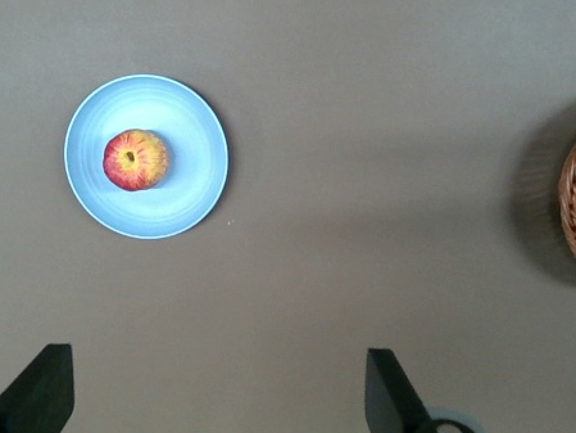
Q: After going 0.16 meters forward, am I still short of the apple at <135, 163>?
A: yes
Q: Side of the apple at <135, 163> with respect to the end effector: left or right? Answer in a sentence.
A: To bring the tool in line with the apple at <135, 163>, nudge it left.
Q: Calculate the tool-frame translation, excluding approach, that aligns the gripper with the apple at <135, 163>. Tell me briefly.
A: Shift 0.121 meters left and 0.056 meters up.
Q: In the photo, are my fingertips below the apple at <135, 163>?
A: Yes.
